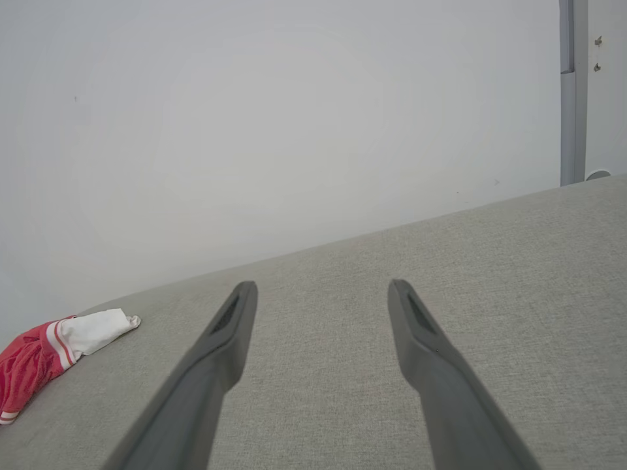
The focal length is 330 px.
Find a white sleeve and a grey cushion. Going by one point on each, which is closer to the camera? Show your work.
White sleeve: pixel (88, 331), depth ~ 44.2 cm
Grey cushion: pixel (569, 278), depth ~ 26.9 cm
Compare the depths: 26.9 < 44.2
Closer to the camera: grey cushion
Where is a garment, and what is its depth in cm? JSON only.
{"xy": [44, 351], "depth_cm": 42.7}
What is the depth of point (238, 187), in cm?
62.8
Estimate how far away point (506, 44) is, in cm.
46.8
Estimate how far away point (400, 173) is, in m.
0.58
